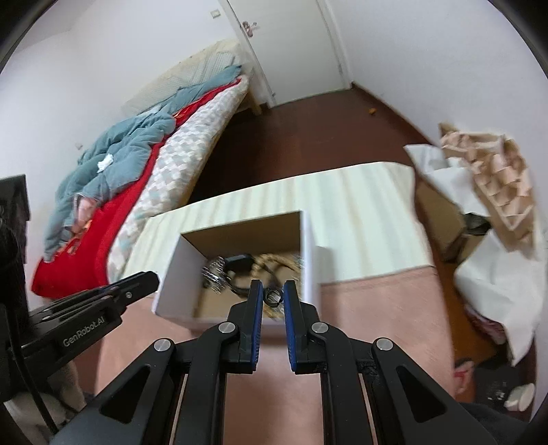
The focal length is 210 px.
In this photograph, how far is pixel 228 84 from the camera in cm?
136.0

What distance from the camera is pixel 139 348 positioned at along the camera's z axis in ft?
0.861

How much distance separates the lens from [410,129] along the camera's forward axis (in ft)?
3.313

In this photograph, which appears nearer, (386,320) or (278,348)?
(386,320)

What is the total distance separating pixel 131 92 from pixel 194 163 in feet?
7.264

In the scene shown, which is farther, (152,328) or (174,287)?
(152,328)

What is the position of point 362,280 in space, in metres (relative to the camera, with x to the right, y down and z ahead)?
(0.104, 0.055, 0.225)

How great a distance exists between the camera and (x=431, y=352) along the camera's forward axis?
0.471 ft

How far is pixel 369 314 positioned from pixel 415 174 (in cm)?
96.8

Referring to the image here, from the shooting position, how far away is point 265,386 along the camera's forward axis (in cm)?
18.6

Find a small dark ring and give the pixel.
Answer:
(273,295)

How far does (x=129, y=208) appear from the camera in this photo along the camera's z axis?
0.497m

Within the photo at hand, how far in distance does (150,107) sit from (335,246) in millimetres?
2581

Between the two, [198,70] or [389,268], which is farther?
[198,70]

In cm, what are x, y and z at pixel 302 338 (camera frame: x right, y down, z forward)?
(1.1, 3.9, 7.1)

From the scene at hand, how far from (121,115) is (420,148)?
296.5 centimetres

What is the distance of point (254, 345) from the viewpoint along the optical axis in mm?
69

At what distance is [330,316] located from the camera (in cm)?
21.4
